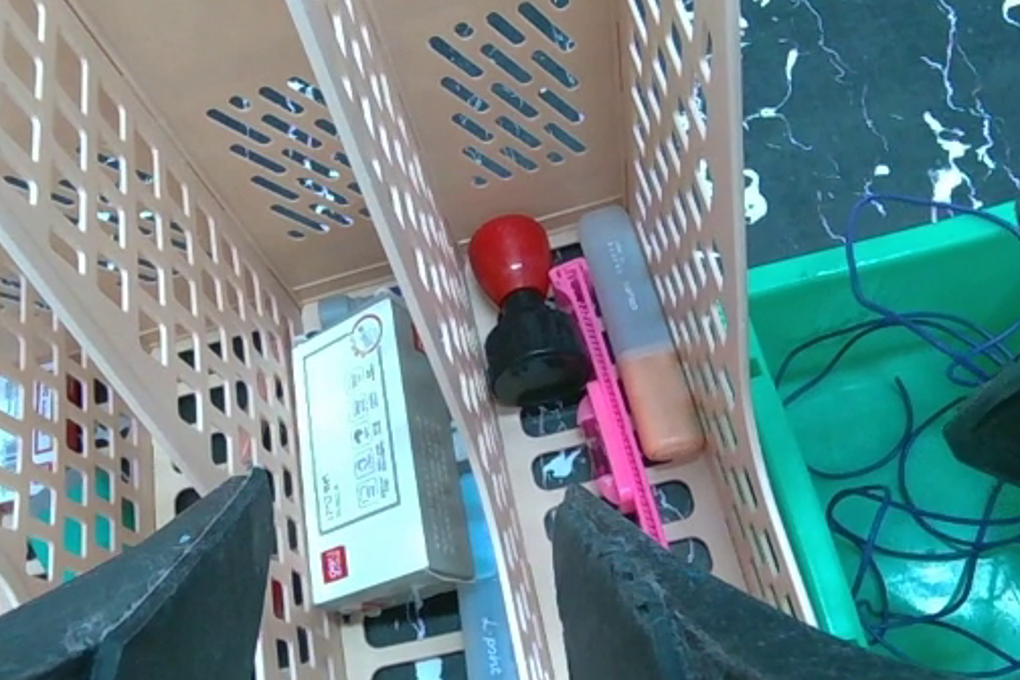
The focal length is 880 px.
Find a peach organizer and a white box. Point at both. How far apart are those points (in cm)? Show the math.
Peach organizer: pixel (527, 83), depth ≈ 31.3 cm
White box: pixel (375, 450), depth ≈ 32.9 cm
Gap in the image plane ≈ 14.3 cm
Depth gap = 32.9 − 31.3 = 1.6 cm
Straight-line distance = √(gap in the image plane² + depth gap²) = √(14.3² + 1.6²) = 14.4 cm
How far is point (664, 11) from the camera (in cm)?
22.4
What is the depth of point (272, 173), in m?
0.333
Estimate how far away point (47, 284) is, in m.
0.202
